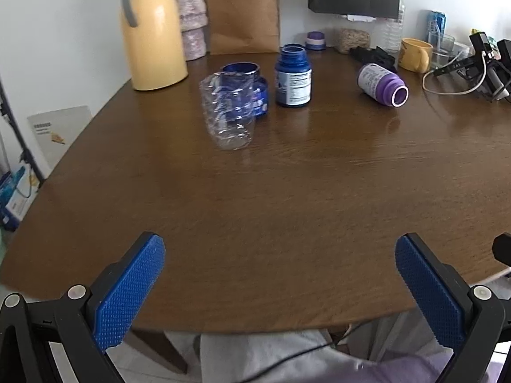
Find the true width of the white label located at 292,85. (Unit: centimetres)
around 5.9 cm
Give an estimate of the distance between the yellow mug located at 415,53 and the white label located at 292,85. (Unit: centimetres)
around 41.1 cm
